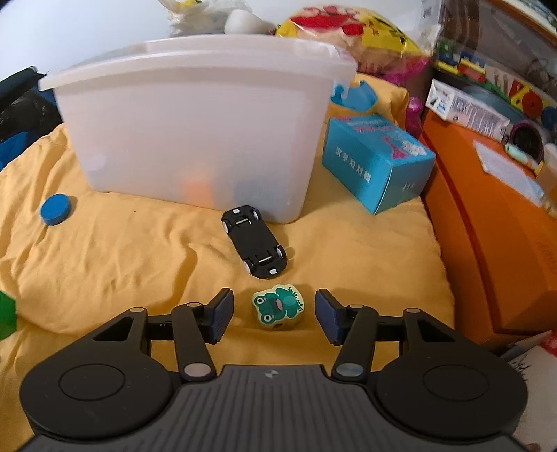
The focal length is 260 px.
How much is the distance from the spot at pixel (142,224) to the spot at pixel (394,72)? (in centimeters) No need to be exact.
roughly 41 centimeters
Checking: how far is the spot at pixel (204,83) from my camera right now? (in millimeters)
roughly 135 millimeters
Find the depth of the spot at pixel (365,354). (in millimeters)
roughly 62 millimeters
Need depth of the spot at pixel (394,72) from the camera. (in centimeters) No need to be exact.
roughly 32 centimeters
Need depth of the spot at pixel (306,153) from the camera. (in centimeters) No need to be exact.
roughly 17 centimeters
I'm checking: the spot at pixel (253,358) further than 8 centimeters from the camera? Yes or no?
yes
